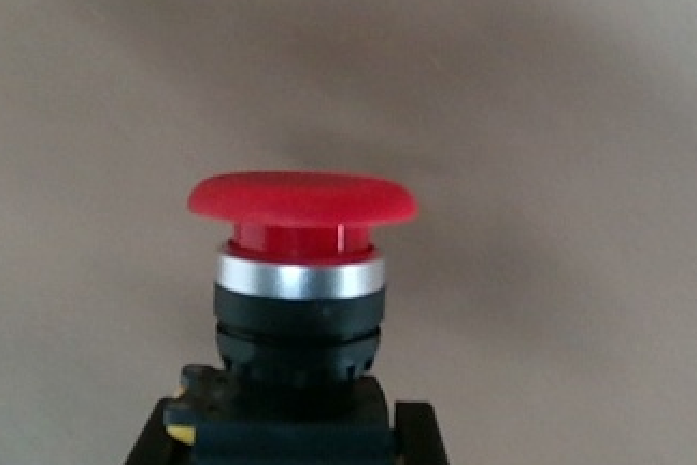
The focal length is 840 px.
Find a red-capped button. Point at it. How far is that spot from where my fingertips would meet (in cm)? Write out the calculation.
Where the fingertips would meet: pixel (301, 450), depth: about 16.4 cm
Red-capped button: pixel (295, 218), depth: about 13.6 cm
Forward = object depth - fingertip depth = 13.6 - 16.4 = -2.8 cm
Right of the fingertips: about 0.1 cm
Down from the fingertips: about -4.8 cm
Total distance = sqrt(forward^2 + right^2 + down^2) = sqrt((-2.8)^2 + 0.1^2 + (-4.8)^2) = 5.6 cm
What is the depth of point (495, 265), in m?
0.209
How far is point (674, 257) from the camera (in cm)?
20.2
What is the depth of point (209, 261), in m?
0.221
